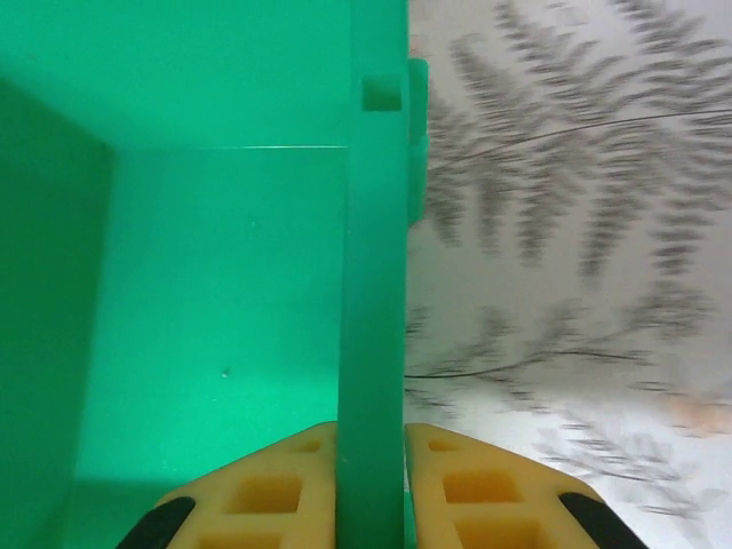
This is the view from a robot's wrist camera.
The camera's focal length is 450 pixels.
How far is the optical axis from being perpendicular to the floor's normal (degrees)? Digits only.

74

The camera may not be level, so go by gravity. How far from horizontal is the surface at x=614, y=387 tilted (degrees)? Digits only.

0

